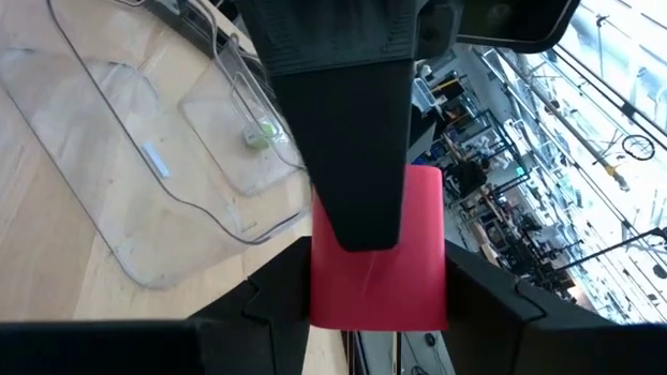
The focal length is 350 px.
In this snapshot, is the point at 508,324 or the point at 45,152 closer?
the point at 508,324

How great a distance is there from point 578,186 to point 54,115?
513.0 cm

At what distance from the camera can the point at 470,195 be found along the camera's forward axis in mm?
4775

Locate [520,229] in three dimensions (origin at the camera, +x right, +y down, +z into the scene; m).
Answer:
(2.329, 0.528, 4.264)

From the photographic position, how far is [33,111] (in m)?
0.264

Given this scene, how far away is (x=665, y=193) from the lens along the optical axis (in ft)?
11.462

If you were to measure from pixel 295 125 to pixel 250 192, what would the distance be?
38.9cm

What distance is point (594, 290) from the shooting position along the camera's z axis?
375.8 cm

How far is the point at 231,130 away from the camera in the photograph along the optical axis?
435 mm

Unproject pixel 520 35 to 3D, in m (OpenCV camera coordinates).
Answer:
(0.076, -0.062, 0.140)

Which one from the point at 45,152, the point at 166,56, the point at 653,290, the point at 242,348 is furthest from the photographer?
the point at 653,290

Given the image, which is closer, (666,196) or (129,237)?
(129,237)

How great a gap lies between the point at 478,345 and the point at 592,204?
16.623 feet

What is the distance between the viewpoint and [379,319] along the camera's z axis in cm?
7.8

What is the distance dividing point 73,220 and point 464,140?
16.755 ft

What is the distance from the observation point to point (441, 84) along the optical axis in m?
4.891

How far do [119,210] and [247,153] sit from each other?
0.209 meters

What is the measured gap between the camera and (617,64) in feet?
12.210

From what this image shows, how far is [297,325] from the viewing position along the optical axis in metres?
0.078

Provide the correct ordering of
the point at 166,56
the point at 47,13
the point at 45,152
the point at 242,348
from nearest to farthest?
the point at 242,348 → the point at 45,152 → the point at 47,13 → the point at 166,56

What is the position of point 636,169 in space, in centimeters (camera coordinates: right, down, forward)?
(334.0, -19.4, 375.3)

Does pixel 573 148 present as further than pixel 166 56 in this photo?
Yes

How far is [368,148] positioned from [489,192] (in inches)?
200.63
